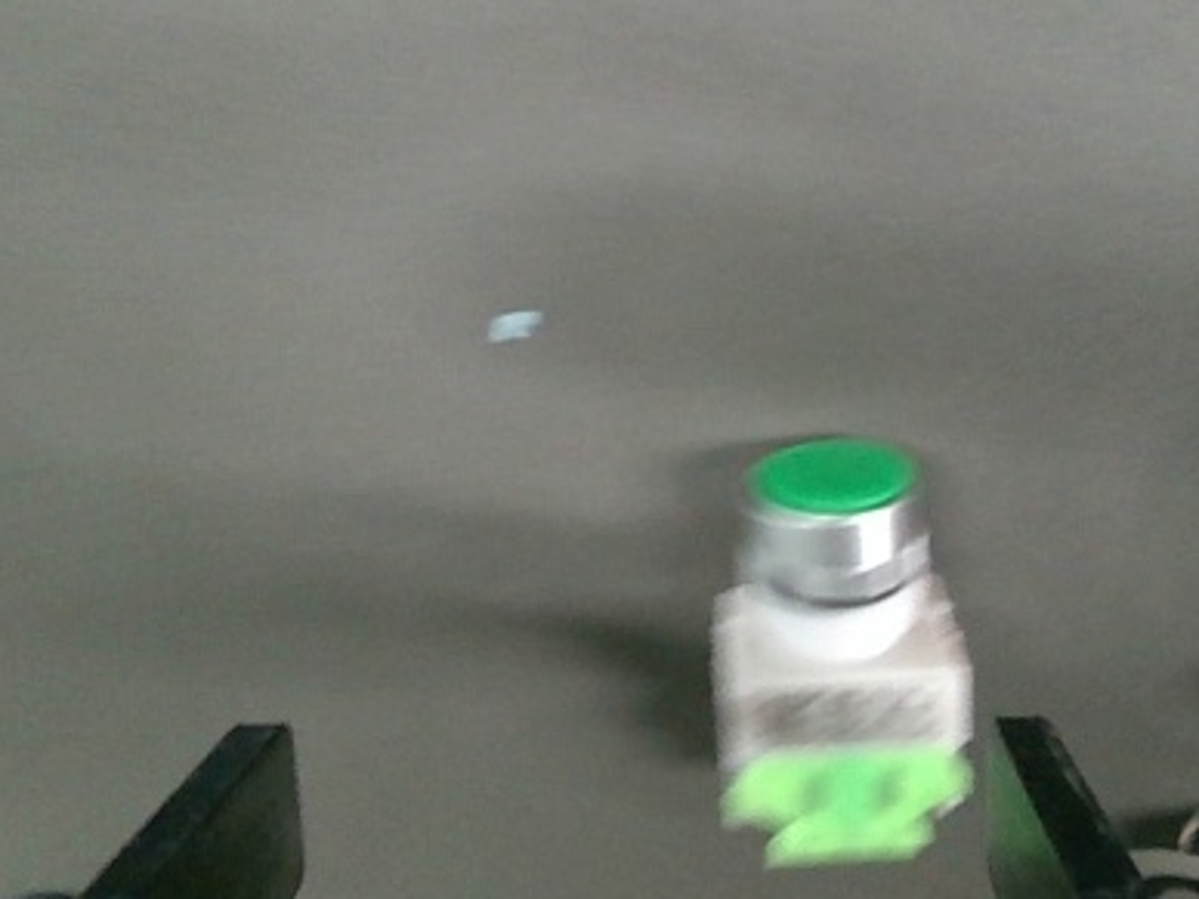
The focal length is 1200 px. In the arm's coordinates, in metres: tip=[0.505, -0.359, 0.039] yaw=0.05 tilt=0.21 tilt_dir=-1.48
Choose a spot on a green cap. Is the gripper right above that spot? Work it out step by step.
Green cap: at (832, 477)
Spot straight below the gripper: (661, 627)
Error right in the picture: about 0.028 m
Error up in the picture: about 0.035 m
Picture right, in the arm's axes = (cos(yaw), sin(yaw)) = (cos(0.05), sin(0.05)) = (0.999, 0.050)
Picture up, in the arm's axes = (-sin(yaw), cos(yaw)) = (-0.050, 0.999)
Move = error right * picture right + error up * picture up = 0.028 * (0.999, 0.050) + 0.035 * (-0.050, 0.999) = (0.026, 0.036) m
Goal = tip + move = (0.505, -0.359) + (0.026, 0.036) = (0.531, -0.323) m
Distance to move = sqrt(0.026^2 + 0.036^2) = 0.044 m
Lined up (within 0.02 m)? 0.044 >= 0.02, so no
